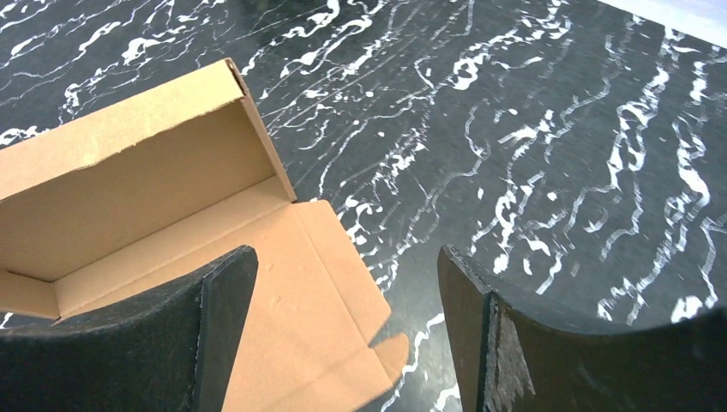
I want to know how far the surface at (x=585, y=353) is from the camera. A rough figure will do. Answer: About 0.05 meters.
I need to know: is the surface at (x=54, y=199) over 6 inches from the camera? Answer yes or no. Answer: Yes.
